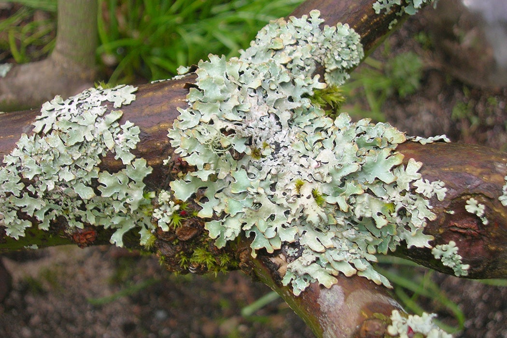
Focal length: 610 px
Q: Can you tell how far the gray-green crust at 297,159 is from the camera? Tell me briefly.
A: Depth: 16.8 cm.
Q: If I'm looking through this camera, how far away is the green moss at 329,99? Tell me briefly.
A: Looks like 18.9 cm.
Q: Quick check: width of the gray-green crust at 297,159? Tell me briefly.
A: Around 7.8 cm across.
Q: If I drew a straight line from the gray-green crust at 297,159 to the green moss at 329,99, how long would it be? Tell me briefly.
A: It comes to 3.0 cm.
